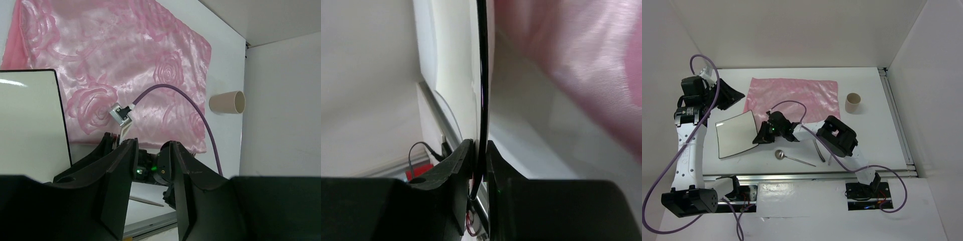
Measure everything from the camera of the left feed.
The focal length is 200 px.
Operator: Test item: indicate whether the plate at (30, 125) is located left or right of the gripper.
Robot: left
